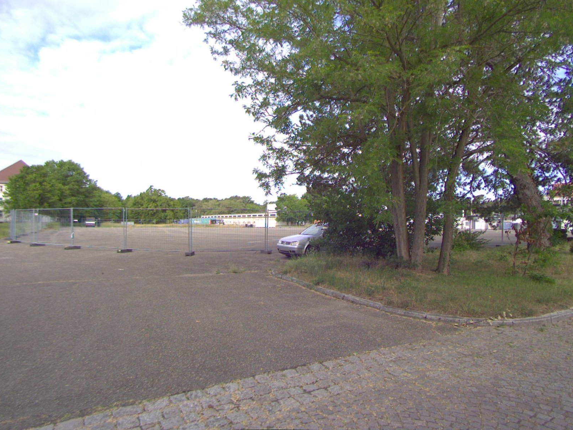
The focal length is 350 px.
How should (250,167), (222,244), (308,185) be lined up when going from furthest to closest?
(222,244), (308,185), (250,167)

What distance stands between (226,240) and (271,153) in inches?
478

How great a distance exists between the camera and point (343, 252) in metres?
11.3

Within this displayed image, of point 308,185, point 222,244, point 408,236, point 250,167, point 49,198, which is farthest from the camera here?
point 49,198

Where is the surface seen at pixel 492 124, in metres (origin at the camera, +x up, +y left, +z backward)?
(1.20, -2.85, -4.98)

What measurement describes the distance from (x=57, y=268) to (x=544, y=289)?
39.3 ft

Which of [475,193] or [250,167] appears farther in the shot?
[475,193]

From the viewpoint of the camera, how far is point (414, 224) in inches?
368

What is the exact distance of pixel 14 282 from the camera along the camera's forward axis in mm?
7737

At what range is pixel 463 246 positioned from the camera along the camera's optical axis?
50.1 ft

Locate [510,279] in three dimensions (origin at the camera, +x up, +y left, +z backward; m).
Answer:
(-1.36, -4.94, -7.92)

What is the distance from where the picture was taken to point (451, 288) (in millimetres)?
7006

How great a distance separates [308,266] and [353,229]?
11.9ft

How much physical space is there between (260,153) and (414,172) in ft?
15.6

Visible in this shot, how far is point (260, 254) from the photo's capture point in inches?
566

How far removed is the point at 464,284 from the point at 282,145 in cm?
574

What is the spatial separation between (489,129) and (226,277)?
21.5ft

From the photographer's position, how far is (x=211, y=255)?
44.8ft

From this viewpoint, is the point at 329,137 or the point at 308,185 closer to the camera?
the point at 329,137

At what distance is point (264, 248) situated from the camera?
1630 centimetres

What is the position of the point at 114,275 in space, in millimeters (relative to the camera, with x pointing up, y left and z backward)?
(-1514, 4507, -9088)

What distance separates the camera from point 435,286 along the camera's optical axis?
7.07 metres

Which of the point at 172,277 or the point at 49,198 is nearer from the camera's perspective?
the point at 172,277
